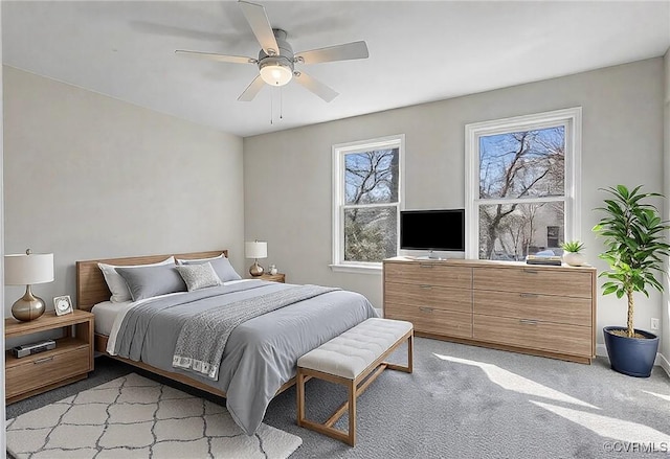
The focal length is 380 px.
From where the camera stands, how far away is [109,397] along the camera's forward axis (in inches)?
112

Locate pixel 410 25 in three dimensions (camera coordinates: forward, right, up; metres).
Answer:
(2.75, 0.55, 1.49)

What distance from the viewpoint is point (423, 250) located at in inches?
173

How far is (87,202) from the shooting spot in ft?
12.5

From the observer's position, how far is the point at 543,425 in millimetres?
2436

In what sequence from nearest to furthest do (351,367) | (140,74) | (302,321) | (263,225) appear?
(351,367), (302,321), (140,74), (263,225)

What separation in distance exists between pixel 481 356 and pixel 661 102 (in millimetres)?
2769

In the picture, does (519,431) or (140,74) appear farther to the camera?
(140,74)

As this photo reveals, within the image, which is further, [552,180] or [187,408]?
[552,180]

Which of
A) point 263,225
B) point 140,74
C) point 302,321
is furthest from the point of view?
point 263,225

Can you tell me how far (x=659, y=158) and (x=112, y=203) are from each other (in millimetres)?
5300

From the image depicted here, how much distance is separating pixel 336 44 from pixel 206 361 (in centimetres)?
257

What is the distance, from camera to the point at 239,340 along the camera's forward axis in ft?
8.05

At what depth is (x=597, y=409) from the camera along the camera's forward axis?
8.59 feet

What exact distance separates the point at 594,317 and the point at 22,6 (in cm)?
493

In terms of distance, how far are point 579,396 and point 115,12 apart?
14.0 feet

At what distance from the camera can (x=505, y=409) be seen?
2633 mm

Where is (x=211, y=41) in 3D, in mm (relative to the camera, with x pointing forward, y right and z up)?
(2916, -955, 1463)

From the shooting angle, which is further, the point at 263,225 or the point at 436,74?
the point at 263,225

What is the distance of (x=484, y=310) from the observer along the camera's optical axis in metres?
3.75

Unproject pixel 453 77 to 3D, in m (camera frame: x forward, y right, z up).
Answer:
(3.66, 1.16, 1.48)

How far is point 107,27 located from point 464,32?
262cm

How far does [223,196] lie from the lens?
5438 millimetres
